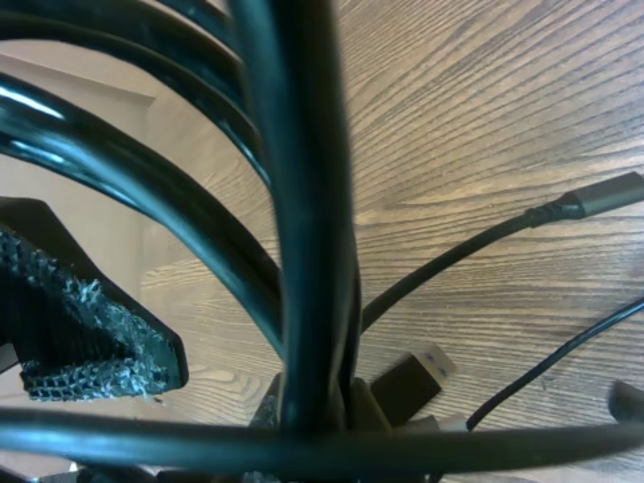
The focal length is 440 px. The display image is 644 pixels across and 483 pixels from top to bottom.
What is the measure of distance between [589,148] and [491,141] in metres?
0.063

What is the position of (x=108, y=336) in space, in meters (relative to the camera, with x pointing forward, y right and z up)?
(0.116, -0.056, -0.025)

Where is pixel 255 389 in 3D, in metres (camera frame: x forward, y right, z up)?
(0.513, -0.077, -0.174)

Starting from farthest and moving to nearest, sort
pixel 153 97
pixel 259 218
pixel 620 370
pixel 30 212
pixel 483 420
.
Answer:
pixel 153 97, pixel 259 218, pixel 483 420, pixel 620 370, pixel 30 212

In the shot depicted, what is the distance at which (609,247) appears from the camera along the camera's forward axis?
8.82 inches

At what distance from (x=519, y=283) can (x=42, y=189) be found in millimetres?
908

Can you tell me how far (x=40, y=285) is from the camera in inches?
4.73

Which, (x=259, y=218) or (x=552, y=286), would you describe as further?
(x=259, y=218)

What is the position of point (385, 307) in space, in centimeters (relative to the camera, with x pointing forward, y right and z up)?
(33.8, 5.0, -5.2)

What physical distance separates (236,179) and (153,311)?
1.317 ft

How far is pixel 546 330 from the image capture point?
24.8cm

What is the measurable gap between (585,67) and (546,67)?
0.024 metres

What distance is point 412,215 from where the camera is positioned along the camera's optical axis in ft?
1.105

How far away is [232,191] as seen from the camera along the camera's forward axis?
60.0 centimetres

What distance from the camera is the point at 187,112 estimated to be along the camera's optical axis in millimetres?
784

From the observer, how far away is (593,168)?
233 millimetres

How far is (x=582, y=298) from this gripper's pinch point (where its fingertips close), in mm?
197

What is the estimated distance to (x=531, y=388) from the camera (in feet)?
0.829

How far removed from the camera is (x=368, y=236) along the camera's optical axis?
1.235 feet

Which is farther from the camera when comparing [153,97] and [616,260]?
[153,97]

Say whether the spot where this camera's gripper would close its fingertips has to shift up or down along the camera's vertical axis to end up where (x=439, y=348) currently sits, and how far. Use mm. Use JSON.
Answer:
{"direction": "down", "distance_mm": 42}

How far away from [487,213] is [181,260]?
0.579 meters

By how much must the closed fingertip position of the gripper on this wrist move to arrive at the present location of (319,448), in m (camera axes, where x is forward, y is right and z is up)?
(-0.031, -0.003, 0.004)

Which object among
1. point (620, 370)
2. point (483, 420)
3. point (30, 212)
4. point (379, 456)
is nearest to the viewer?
point (379, 456)

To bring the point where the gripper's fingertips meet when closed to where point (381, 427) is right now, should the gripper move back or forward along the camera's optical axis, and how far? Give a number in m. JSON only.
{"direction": "back", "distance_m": 0.024}

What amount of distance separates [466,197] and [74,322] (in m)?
0.251
